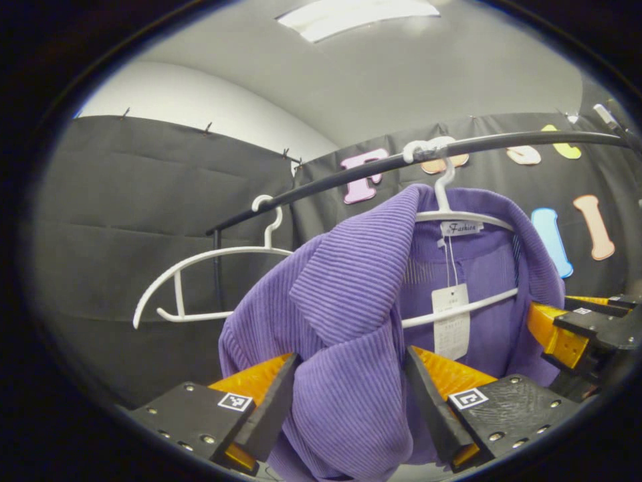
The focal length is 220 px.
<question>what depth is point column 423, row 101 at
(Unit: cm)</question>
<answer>About 175.7 centimeters from the camera.</answer>
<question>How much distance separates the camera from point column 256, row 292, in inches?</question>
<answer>That's 5.6 inches.</answer>
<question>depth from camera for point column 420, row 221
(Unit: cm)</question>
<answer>Close to 16.8 centimeters.</answer>
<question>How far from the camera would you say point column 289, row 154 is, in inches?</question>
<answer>I'd say 60.2 inches.</answer>
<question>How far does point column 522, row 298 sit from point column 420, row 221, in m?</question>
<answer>The distance is about 0.161 meters.</answer>
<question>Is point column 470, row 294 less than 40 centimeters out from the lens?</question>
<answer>Yes</answer>
